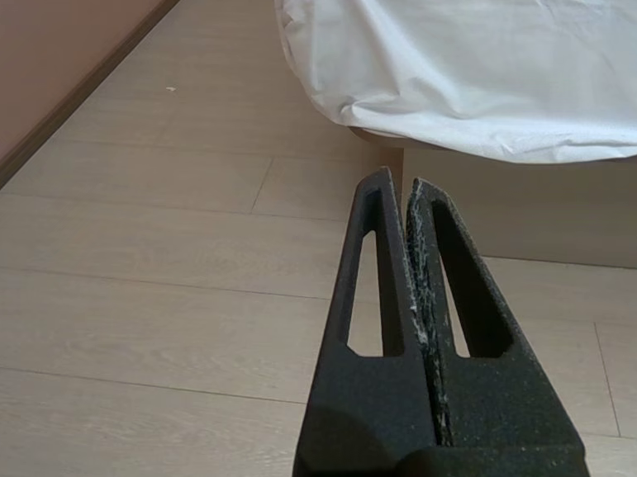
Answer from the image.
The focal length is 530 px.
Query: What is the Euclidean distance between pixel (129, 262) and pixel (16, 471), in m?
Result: 0.37 m.
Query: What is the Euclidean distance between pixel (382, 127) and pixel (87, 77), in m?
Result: 1.04 m.
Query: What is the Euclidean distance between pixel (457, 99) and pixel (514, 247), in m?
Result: 0.35 m.
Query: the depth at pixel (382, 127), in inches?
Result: 28 in.
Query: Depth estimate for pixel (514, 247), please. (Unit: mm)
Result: 940 mm.
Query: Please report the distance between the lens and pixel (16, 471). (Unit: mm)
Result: 764 mm.
